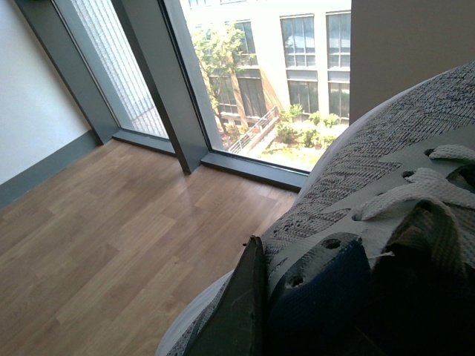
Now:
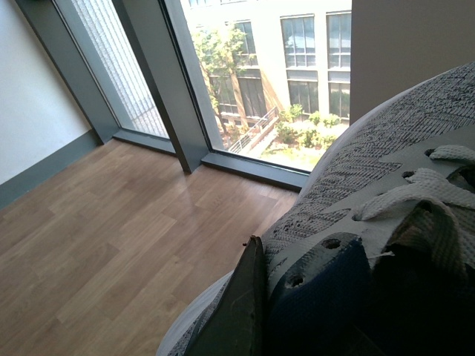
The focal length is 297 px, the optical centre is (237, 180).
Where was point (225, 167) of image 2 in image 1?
[224, 168]
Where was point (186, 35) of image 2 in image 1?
[186, 35]
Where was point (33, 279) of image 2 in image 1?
[33, 280]
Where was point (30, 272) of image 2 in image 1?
[29, 273]
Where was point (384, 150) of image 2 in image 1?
[384, 150]
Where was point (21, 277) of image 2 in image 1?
[20, 278]
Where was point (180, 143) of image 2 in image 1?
[180, 143]
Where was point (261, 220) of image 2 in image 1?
[261, 220]
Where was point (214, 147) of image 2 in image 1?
[213, 148]
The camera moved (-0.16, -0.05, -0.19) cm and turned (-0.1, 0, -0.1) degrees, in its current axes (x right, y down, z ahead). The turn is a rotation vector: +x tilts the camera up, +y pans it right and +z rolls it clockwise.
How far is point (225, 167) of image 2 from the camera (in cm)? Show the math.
In image 1: (224, 168)
Lens distortion: small
Without the rotation = (224, 168) rotated by (0.1, 0, 0.1) degrees = (224, 167)
Shift in x = 224 − 225 = -1 px, too small to triangulate
Depth by eye ≈ 144.9 cm
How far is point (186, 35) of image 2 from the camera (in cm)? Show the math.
In image 1: (186, 35)
Lens distortion: small
Without the rotation = (186, 35) rotated by (0.1, 0, 0.1) degrees = (186, 34)
Shift in y = 34 − 35 = -1 px, too small to triangulate
Depth by eye ≈ 128.7 cm
